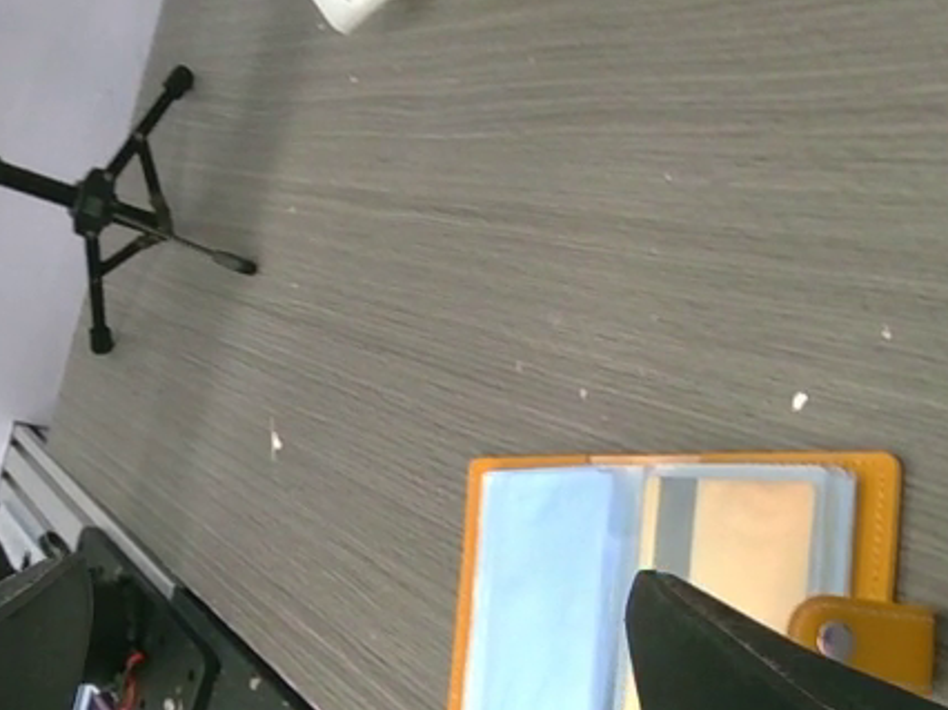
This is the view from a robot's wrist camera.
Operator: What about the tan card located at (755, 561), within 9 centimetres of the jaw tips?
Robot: no
